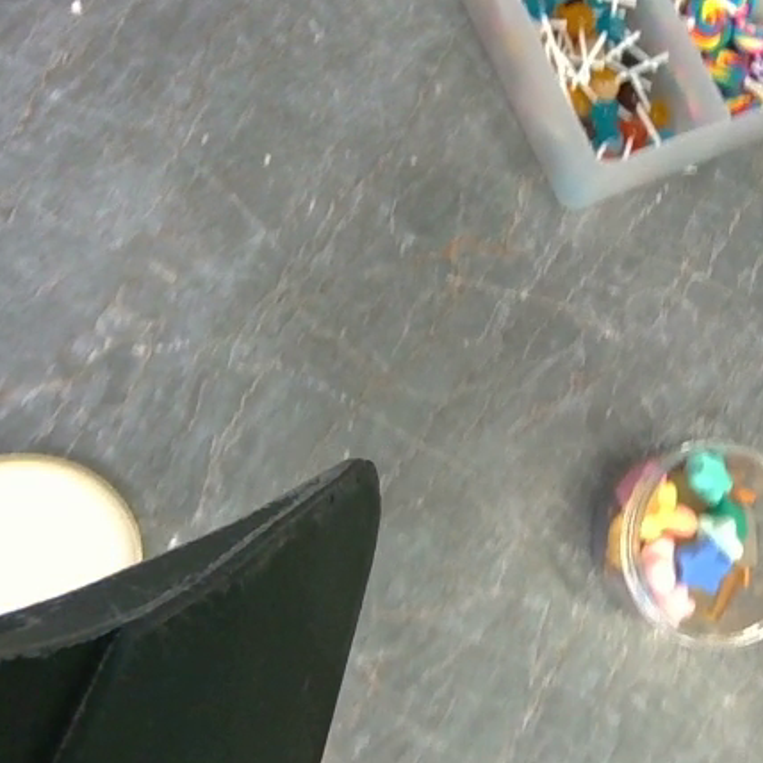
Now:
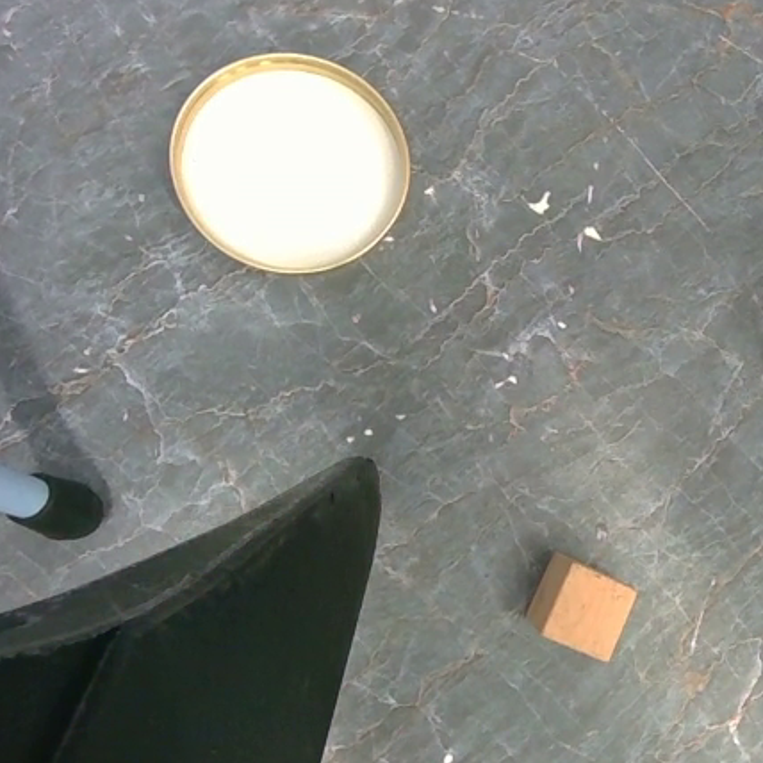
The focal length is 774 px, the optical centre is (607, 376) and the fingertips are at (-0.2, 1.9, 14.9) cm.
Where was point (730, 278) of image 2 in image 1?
[515, 522]
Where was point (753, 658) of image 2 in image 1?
out of view
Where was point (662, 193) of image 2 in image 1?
[423, 459]
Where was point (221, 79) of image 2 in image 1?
out of view
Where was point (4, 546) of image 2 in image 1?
out of view
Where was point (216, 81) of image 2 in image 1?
out of view
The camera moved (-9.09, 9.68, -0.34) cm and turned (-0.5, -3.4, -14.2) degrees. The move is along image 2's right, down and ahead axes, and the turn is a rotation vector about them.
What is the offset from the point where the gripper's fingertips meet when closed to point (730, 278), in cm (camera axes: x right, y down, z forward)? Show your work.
Same point in image 1: (515, 522)
Lens distortion: small
Without the rotation = (515, 522) rotated by (0.5, 3.4, 14.2) degrees = (529, 493)
Disparity in y = 493 − 278 = 215 px
Pixels from centre = 493 − 376 = 117 px
Depth = (focal length × move down − pixels from centre × move ahead) ÷ disparity = (774 × 9.68 − 117 × (-0.34)) ÷ 215 = (7492.32 − (-39.78)) ÷ 215 = 7532.1 ÷ 215 = 35.0 cm
Right of the camera = (x − centre x) × depth ÷ focal length = (730 − 607) × 35.0 ÷ 774 = 5.6 cm
Down from the camera = (y − centre y) × depth ÷ focal length = (278 − 376) × 35.0 ÷ 774 = -4.4 cm
Offset = (right, down, depth) − fingertips = (5.6, -4.4, 35.0) − (-0.2, 1.9, 14.9) = (5.8, -6.3, 20.1) cm
Is that point where the fingertips would close? no
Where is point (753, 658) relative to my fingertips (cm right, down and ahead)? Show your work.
Same point in image 1: out of view, so can't triangulate
Depth by eye ≈ 34.2 cm
Right of the camera = (x − centre x) × depth ÷ focal length = (753 − 607) × 34.2 ÷ 774 = 6.5 cm
Down from the camera = (y − centre y) × depth ÷ focal length = (658 − 376) × 34.2 ÷ 774 = 12.5 cm
Offset = (right, down, depth) − fingertips = (6.5, 12.5, 34.2) − (-0.2, 1.9, 14.9) = (6.7, 10.6, 19.3) cm
Is that point where the fingertips would close? no
